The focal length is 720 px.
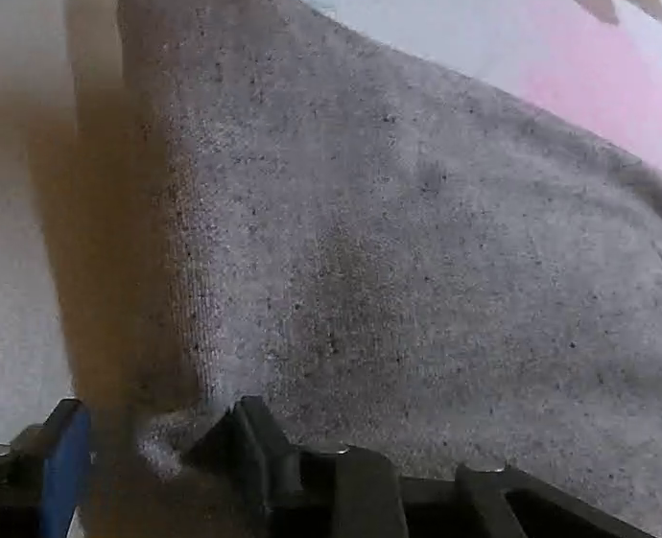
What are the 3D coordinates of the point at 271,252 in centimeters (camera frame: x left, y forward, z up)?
(1.3, 15.5, 0.4)

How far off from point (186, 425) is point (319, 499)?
4.4cm

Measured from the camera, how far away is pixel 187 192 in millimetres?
153

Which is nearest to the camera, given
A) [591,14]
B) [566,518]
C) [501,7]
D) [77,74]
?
[566,518]

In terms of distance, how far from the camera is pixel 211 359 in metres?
0.138

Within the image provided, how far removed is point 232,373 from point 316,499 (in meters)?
0.045

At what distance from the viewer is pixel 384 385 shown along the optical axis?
0.156m

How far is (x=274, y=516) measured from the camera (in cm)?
9.9

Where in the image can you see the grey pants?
[407,230]

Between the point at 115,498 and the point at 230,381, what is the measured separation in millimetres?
34

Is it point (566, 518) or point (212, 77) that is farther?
point (212, 77)

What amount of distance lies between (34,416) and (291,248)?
67mm

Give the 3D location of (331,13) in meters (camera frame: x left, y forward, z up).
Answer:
(-0.004, 0.310, 0.114)

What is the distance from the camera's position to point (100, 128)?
0.203 m

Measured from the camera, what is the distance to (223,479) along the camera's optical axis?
0.137 m

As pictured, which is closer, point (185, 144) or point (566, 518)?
point (566, 518)

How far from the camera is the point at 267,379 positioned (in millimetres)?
143

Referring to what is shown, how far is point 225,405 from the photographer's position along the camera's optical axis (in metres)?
0.136
